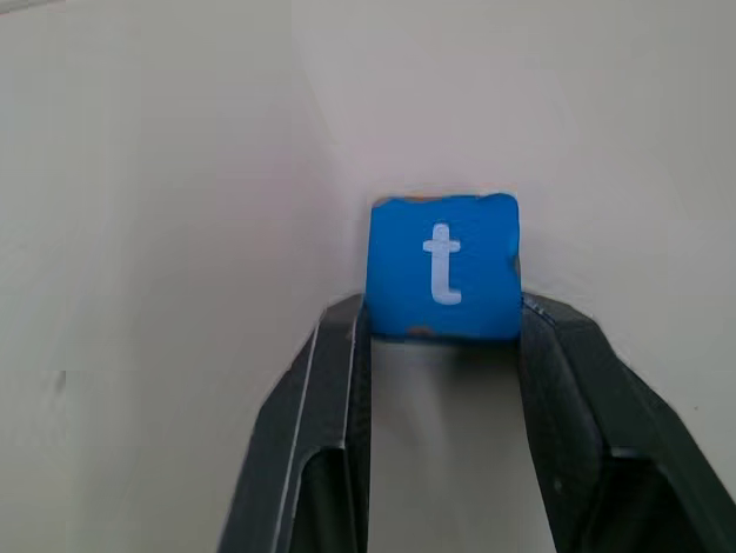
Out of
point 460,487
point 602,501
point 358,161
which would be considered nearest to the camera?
point 602,501

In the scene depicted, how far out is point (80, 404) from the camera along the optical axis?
10.5 centimetres

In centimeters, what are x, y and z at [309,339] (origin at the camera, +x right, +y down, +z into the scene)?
(-1.0, 1.0, 7.7)

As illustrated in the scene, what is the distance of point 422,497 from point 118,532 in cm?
6.5

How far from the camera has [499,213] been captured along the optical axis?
9.7 cm

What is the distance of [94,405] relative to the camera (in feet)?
0.345

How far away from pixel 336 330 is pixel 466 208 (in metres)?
0.039

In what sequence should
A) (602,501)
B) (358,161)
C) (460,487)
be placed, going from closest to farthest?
(602,501), (460,487), (358,161)

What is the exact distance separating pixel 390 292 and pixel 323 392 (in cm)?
3.5

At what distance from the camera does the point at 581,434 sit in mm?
63

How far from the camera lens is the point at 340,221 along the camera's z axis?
113 mm

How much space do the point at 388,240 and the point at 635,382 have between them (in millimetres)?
53

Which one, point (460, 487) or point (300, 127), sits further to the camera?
point (300, 127)

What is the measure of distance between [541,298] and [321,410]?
52 mm

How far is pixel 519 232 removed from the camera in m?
0.096

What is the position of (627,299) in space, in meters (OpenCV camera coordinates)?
(0.055, 0.005, 0.099)

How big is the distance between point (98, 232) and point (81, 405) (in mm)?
43

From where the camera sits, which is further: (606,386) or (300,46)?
(300,46)

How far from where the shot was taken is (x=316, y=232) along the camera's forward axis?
0.371 feet

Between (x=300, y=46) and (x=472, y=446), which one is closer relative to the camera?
(x=472, y=446)

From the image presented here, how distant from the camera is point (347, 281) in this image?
108 millimetres

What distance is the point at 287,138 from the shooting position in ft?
0.402

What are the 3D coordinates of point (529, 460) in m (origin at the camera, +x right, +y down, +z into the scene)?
(0.031, 0.036, 0.090)
